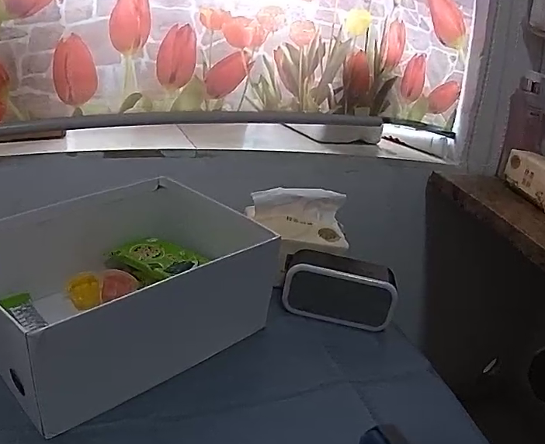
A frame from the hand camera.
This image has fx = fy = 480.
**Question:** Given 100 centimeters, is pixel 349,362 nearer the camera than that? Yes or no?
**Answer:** Yes

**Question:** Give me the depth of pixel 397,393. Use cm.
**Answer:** Approximately 48.3 centimeters

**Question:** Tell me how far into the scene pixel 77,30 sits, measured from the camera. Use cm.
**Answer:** Approximately 56.3 centimeters

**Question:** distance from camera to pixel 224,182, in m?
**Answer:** Approximately 0.758 meters

